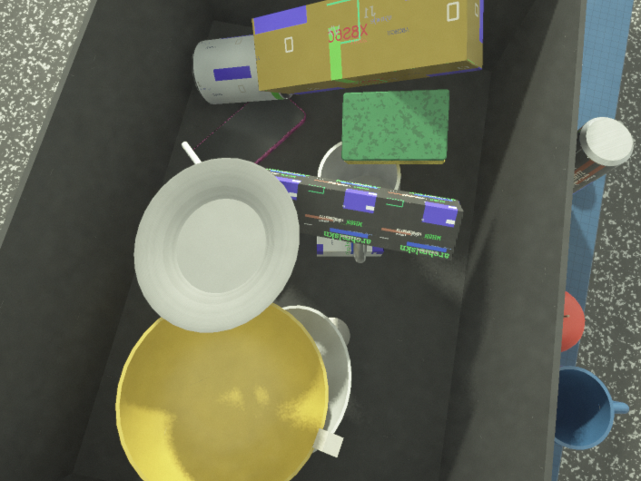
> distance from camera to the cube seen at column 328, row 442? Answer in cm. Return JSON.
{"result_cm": 38}
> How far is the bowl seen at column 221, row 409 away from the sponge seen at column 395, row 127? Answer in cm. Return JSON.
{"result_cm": 32}
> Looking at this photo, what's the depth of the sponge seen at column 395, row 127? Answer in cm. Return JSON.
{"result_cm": 38}
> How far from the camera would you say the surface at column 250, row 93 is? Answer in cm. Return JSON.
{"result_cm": 52}
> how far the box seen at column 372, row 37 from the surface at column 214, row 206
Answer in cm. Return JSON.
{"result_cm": 20}
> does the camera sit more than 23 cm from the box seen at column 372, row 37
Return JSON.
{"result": true}
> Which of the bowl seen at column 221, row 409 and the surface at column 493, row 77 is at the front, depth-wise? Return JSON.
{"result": "bowl seen at column 221, row 409"}
